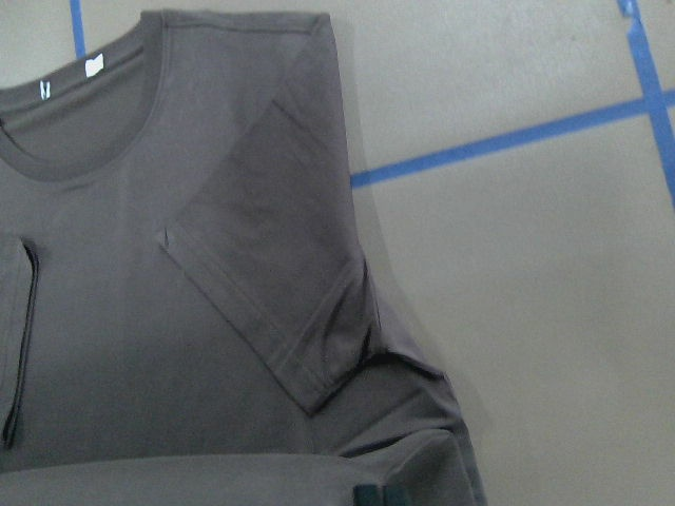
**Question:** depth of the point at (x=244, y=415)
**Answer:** approximately 34.0 centimeters

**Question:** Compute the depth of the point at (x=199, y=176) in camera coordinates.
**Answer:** approximately 36.3 centimeters

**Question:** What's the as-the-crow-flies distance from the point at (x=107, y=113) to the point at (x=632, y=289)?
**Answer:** approximately 39.7 centimeters

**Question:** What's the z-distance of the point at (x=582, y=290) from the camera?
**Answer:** approximately 28.9 centimeters

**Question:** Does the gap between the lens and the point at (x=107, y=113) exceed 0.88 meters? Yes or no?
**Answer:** no

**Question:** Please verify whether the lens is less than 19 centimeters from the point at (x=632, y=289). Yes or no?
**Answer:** no

